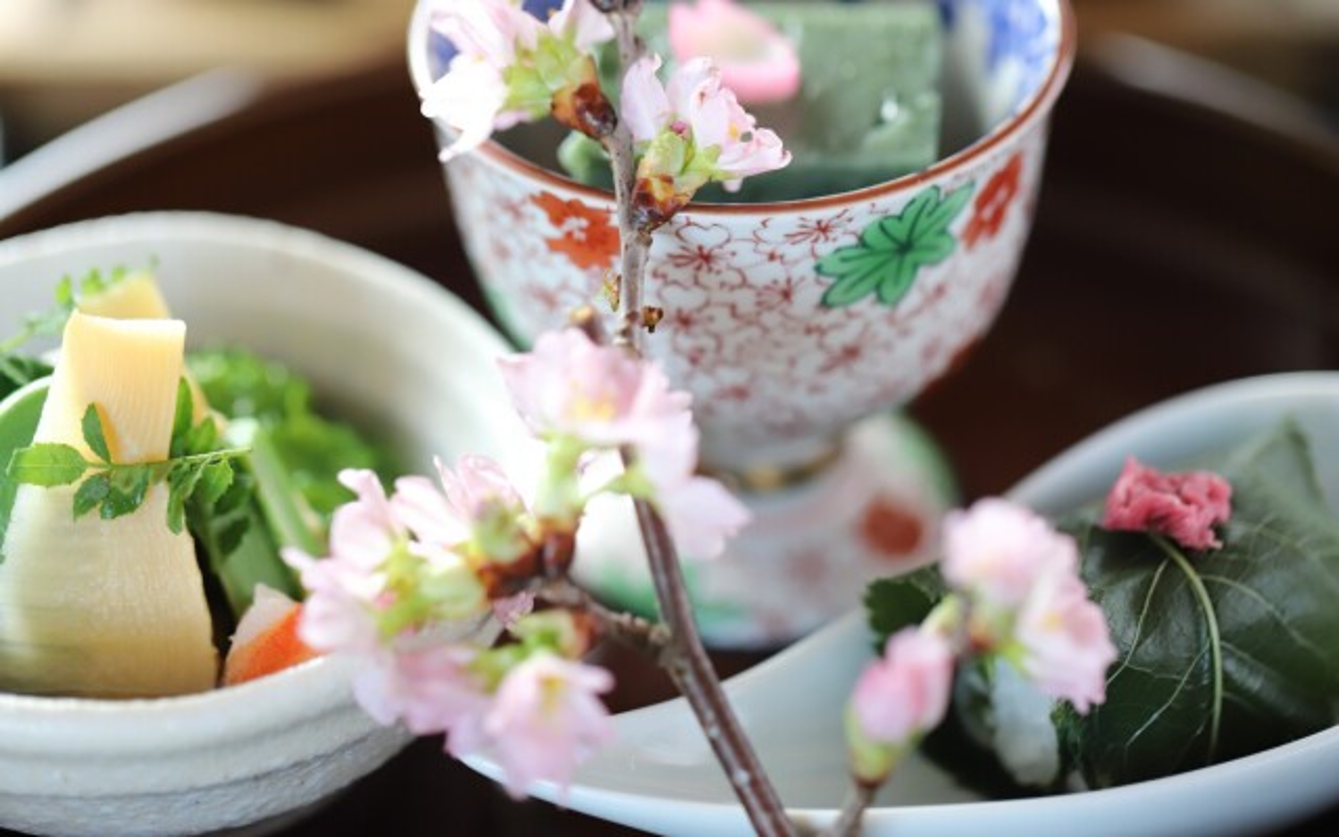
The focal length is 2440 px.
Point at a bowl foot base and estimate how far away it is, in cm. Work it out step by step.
Location: (796, 540)
Edges: (611, 603), (950, 482)
Apparent span = √((950 − 611)² + (603 − 482)²) = 360 px
Physical span ≈ 5.1 cm
Depth = focal length × physical span / apparent span = 2440 × 5.1 / 360 = 34.6 cm
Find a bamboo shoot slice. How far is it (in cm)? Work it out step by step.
Location: (128, 300)
Edges: (80, 304), (166, 300)
Apparent span = √((166 − 80)² + (304 − 300)²) = 86 px
Physical span ≈ 1.0 cm
Depth = focal length × physical span / apparent span = 2440 × 1.0 / 86 = 28.4 cm
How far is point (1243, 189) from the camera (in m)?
0.388
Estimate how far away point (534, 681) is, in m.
0.231
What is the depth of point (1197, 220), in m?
0.391
